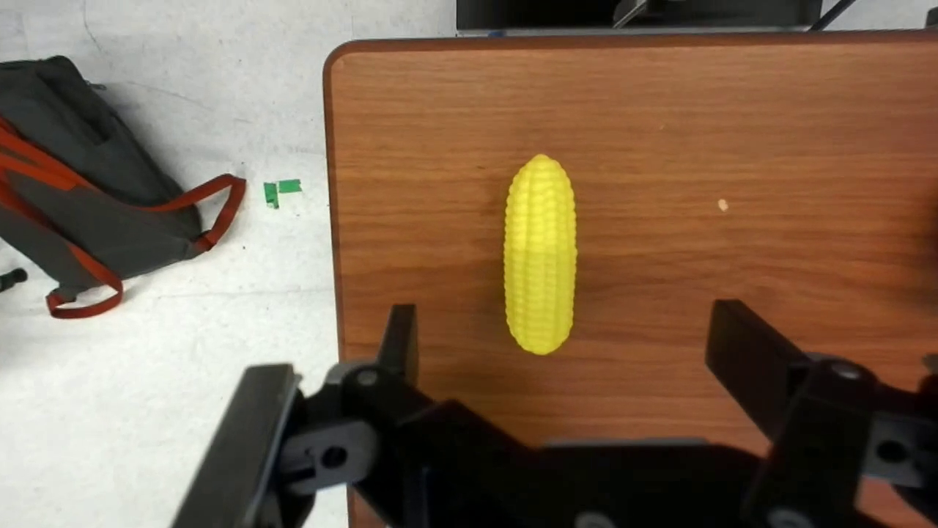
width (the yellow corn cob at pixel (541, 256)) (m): 0.032
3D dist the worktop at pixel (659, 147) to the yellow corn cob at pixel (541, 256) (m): 0.087
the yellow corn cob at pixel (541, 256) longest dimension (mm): 89
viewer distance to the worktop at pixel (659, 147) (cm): 25.9
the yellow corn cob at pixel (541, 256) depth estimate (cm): 22.7
